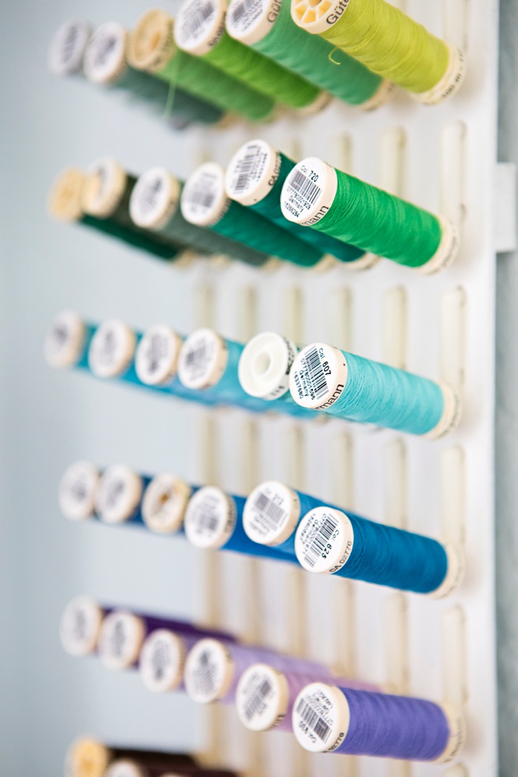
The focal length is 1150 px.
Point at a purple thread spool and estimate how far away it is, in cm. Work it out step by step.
Position in the image: (374, 725)
Edge pixels: (293, 713), (462, 736)
Size in the image = sqrt((462 - 293)**2 + (736 - 713)**2) = 171 px
True size ~ 5.4 cm
Depth = focal length * true size / size in the image = 1150 * 5.4 / 171 = 36.3 cm
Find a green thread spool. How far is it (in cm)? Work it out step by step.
Position in the image: (367, 217)
Edge pixels: (286, 181), (455, 255)
Size in the image = sqrt((455 - 286)**2 + (255 - 181)**2) = 184 px
True size ~ 5.7 cm
Depth = focal length * true size / size in the image = 1150 * 5.7 / 184 = 35.6 cm
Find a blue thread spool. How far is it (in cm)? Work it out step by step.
Position in the image: (371, 392)
Edge pixels: (291, 370), (459, 417)
Size in the image = sqrt((459 - 291)**2 + (417 - 370)**2) = 174 px
True size ~ 5.4 cm
Depth = focal length * true size / size in the image = 1150 * 5.4 / 174 = 35.7 cm
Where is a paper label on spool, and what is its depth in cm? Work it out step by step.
Position in the image: (308, 191)
Edge pixels: (296, 222), (322, 161)
Size in the image = sqrt((322 - 296)**2 + (222 - 161)**2) = 66 px
True size ~ 2.0 cm
Depth = focal length * true size / size in the image = 1150 * 2.0 / 66 = 34.8 cm
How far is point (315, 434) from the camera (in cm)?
43.3
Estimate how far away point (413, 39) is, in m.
0.364
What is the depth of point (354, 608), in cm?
41.8
